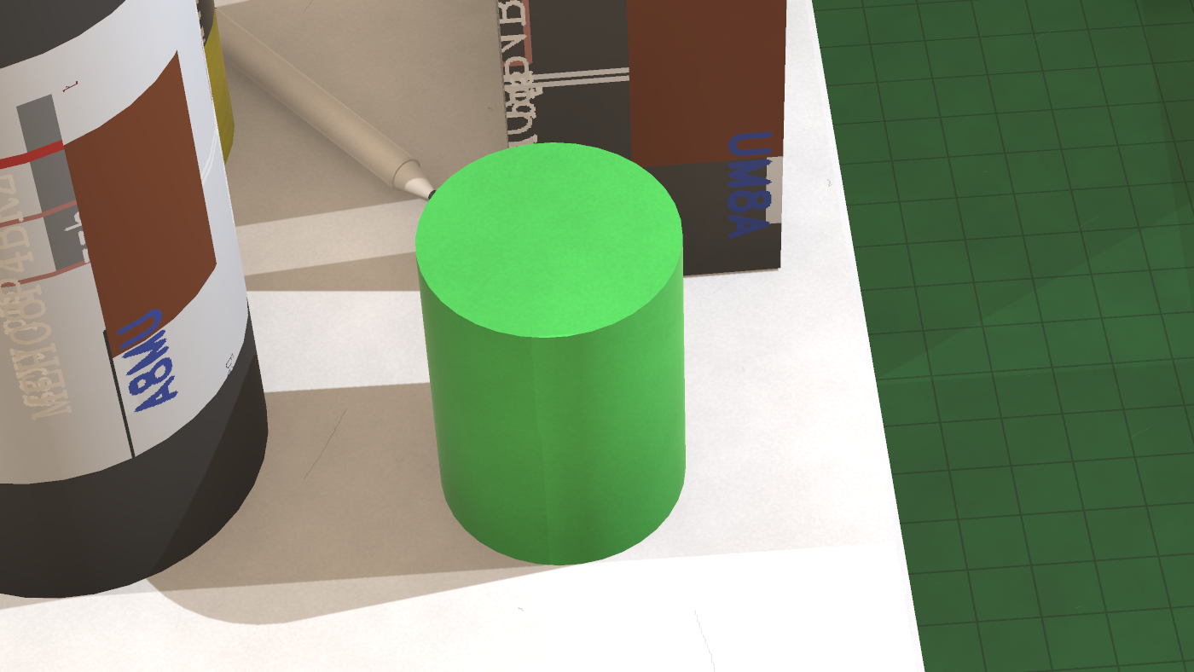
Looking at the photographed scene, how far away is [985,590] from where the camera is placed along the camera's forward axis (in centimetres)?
159.5

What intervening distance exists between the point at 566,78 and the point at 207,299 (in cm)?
9.6

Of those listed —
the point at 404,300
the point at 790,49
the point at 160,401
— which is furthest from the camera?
the point at 790,49

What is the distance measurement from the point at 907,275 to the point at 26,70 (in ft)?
4.062

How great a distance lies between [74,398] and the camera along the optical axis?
0.606m

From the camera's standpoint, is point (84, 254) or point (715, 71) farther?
point (715, 71)

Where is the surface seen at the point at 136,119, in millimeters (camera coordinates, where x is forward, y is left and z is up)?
(568, 87, 41)

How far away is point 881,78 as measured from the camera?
185.6 centimetres

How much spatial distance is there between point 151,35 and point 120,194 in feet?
0.109

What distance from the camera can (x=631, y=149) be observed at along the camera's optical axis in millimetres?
676

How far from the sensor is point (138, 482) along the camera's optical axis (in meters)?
0.633

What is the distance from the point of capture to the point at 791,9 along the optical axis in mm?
770

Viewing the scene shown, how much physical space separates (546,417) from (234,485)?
3.31 inches

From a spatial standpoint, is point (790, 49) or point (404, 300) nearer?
point (404, 300)

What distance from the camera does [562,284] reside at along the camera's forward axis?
1.993ft

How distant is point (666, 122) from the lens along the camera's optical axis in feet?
2.199

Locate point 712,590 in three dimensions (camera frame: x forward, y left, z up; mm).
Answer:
(649, -25, -55)

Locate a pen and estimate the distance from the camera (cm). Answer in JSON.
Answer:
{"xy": [321, 110], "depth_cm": 73.9}
